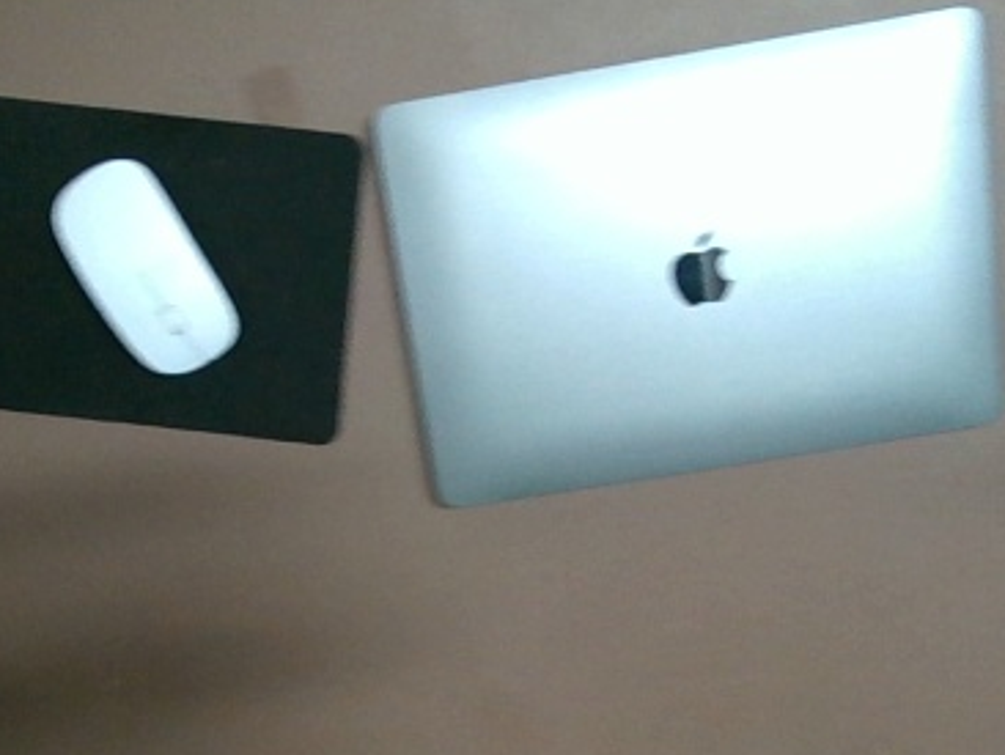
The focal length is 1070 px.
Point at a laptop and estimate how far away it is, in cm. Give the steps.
Pixel: (690, 262)
Edges: (403, 310), (988, 213)
Size in the image = sqrt((988 - 403)^2 + (310 - 213)^2) = 593 px
Real size ≈ 30.4 cm
Depth = focal length * real size / size in the image = 1070 * 30.4 / 593 = 54.9 cm
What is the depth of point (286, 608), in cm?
60.0
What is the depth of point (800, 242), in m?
0.55
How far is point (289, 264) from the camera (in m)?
0.56
